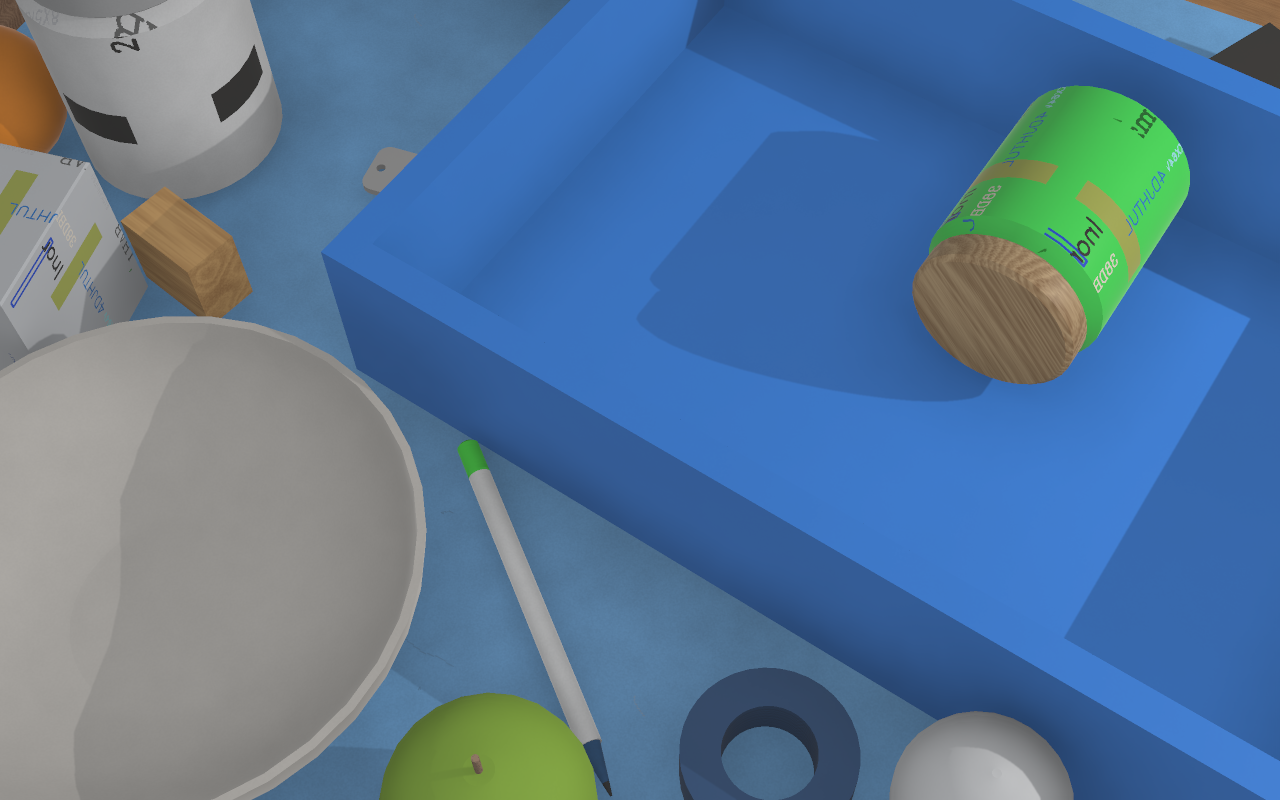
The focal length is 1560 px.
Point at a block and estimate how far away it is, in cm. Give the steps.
Pixel: (187, 255)
Edges: (132, 212), (243, 298)
Span in pixels = √((243 - 132)² + (298 - 212)²) = 140 px
Physical span ≈ 5.4 cm
Depth = focal length · physical span / span in pixels = 1560 · 5.4 / 140 = 60.2 cm
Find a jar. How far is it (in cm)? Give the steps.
Pixel: (1051, 234)
Edges: (964, 363), (1137, 103)
Span in pixels = √((1137 - 964)² + (363 - 103)²) = 312 px
Physical span ≈ 11.6 cm
Depth = focal length · physical span / span in pixels = 1560 · 11.6 / 312 = 58.0 cm
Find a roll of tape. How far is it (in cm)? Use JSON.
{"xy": [768, 708], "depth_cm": 52.1}
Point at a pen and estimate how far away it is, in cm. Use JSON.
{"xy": [534, 607], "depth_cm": 55.2}
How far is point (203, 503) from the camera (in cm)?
58.1
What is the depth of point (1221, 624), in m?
0.55
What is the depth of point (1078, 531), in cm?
57.0
